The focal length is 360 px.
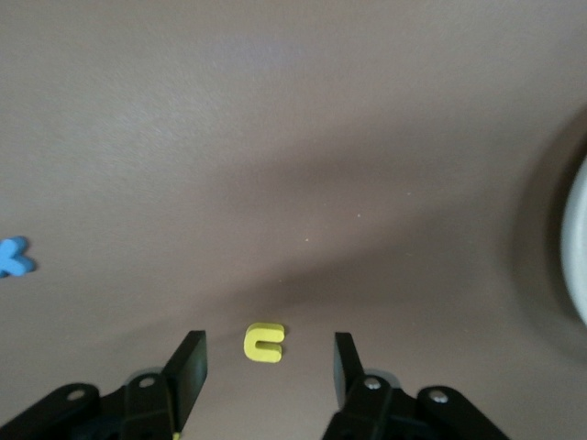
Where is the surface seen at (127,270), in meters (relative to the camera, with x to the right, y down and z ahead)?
(-0.102, 0.030, 0.214)

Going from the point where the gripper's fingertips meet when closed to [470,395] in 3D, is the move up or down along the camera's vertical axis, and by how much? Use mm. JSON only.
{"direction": "down", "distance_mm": 61}

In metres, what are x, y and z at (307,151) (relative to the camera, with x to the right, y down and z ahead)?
(0.007, -0.040, 0.203)

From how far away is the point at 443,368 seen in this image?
23.7 cm

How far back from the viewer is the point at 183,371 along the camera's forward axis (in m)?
0.13

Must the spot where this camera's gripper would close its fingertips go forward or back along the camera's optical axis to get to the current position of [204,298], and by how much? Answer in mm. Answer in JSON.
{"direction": "forward", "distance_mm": 56}

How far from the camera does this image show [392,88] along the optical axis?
0.20 meters

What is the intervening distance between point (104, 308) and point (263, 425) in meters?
0.13

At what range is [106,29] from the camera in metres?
0.19

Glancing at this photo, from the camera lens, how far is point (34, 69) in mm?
188

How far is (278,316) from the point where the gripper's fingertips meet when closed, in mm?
61

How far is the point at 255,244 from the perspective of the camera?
0.21 m

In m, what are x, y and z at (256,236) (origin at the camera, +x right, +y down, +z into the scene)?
(-0.024, 0.009, 0.213)

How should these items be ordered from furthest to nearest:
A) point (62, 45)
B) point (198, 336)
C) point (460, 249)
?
1. point (460, 249)
2. point (62, 45)
3. point (198, 336)

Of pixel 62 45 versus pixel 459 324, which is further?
pixel 459 324

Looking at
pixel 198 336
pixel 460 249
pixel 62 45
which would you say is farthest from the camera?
pixel 460 249

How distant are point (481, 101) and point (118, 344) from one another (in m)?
0.26

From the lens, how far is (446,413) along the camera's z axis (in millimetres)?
98

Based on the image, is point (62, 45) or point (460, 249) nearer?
point (62, 45)

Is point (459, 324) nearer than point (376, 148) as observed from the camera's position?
No

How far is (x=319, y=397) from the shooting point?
0.782 feet

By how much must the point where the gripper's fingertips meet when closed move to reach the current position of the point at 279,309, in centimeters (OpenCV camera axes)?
(0.0, -0.4, 5.9)

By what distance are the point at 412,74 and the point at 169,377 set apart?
189 millimetres

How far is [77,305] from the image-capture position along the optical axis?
0.712ft

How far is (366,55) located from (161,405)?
188 millimetres

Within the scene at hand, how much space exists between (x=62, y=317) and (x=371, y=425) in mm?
209

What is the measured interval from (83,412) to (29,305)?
6.04 inches
